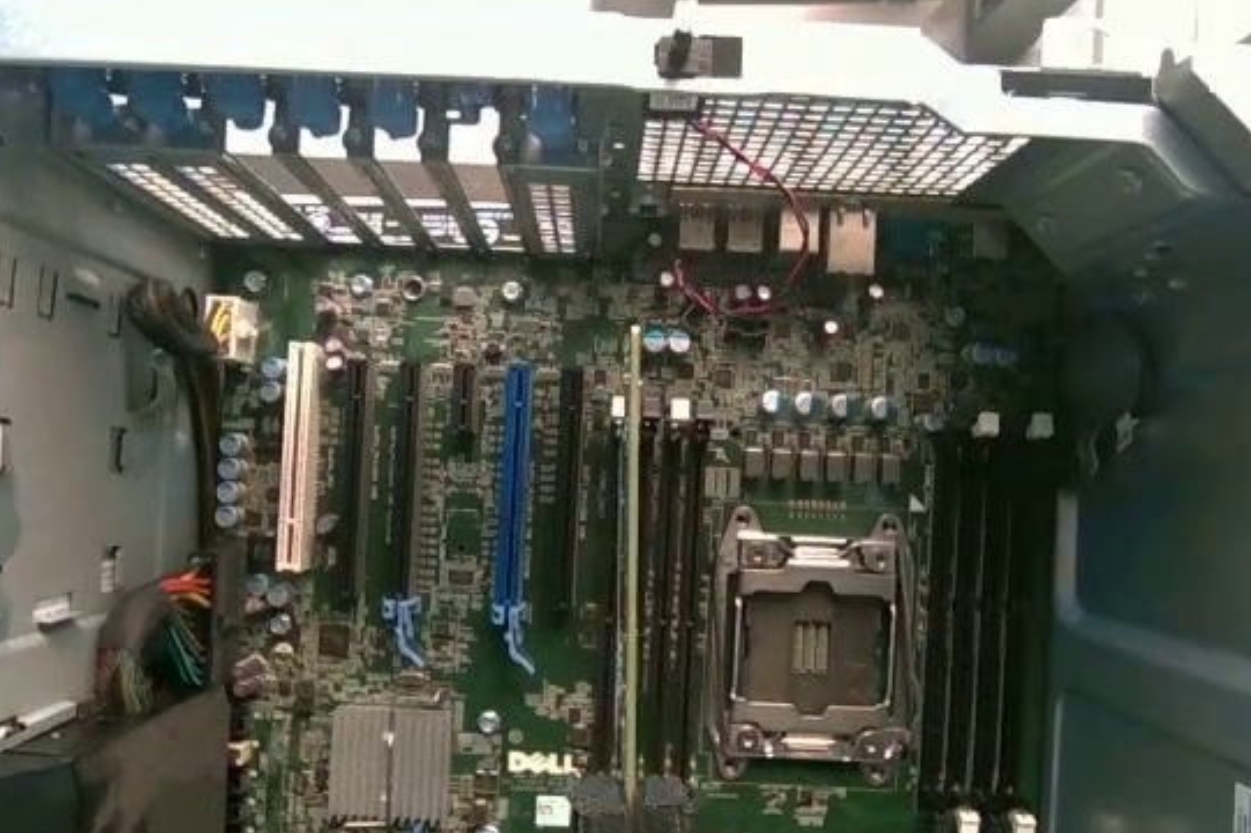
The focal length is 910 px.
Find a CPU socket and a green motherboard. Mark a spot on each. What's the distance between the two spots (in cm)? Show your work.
CPU socket: pixel (810, 662), depth ~ 34.6 cm
Green motherboard: pixel (435, 676), depth ~ 35.1 cm
Offset across the image ~ 14.3 cm
Depth offset = 35.1 - 34.6 = 0.5 cm
Distance = sqrt(offset across the image**2 + depth offset**2) = sqrt(14.3**2 + 0.5**2) = 14.3 cm
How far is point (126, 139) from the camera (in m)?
0.247
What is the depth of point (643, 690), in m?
0.347
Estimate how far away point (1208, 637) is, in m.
0.263
